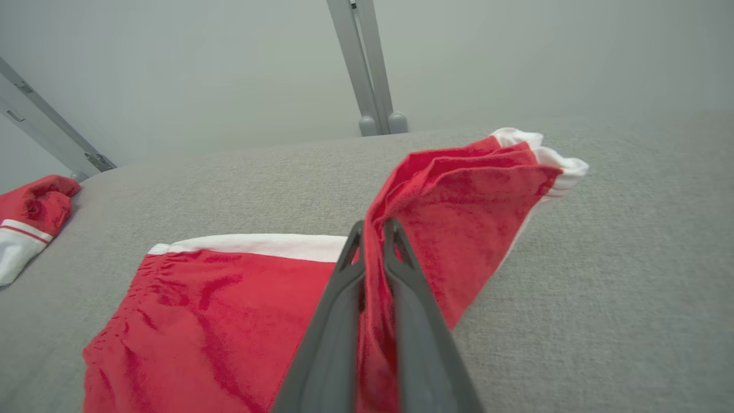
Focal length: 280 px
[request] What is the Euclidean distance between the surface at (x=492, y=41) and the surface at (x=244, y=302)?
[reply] 53.7 cm.
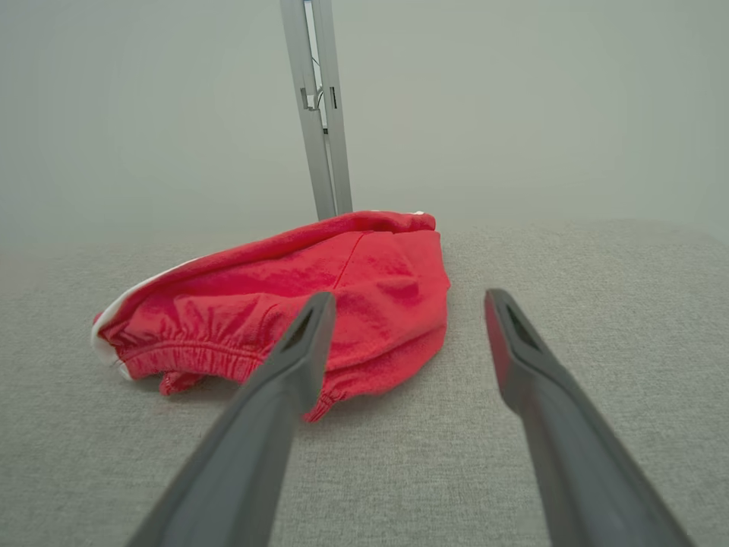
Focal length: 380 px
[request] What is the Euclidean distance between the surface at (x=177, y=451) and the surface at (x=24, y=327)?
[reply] 22.4 cm.
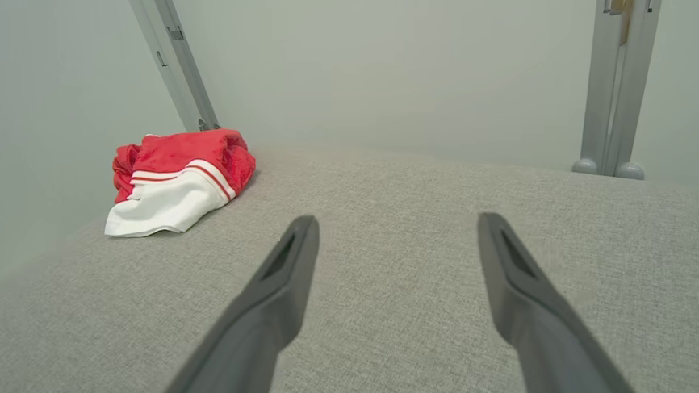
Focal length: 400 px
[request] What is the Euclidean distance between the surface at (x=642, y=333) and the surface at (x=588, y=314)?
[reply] 2.9 cm.
